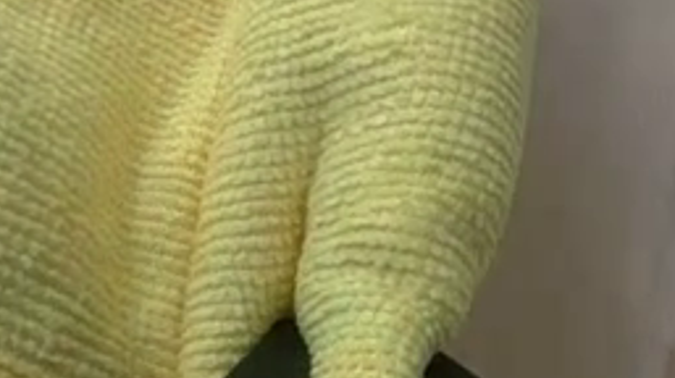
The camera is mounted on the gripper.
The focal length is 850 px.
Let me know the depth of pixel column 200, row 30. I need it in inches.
Roughly 5.0 inches from the viewpoint.
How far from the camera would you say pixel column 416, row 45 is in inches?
Roughly 4.3 inches.
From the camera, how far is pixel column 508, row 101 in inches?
Maybe 4.3 inches.
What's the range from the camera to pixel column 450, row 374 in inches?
3.6 inches.
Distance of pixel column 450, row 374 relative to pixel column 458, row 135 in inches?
I get 1.2 inches.
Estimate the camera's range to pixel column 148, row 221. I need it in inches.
I'd say 4.4 inches.
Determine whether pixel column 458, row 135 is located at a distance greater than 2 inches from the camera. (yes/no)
yes
